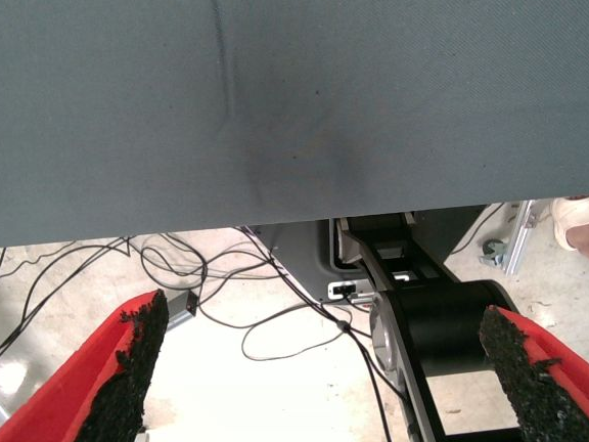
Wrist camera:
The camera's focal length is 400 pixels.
> From where this photo was taken, how far away is point x=315, y=267? Tell me briefly.
Depth: 98.7 cm.
> Can you tell me whether point x=139, y=112 or point x=467, y=258 is closer to the camera? Tell me briefly.
Point x=139, y=112 is nearer the lens.
> what depth is point x=546, y=140 at
Tell me briefly.
23.1 cm from the camera.
> In this picture, how far from the camera is point x=81, y=221? Tell me briefly.
About 23.5 cm.
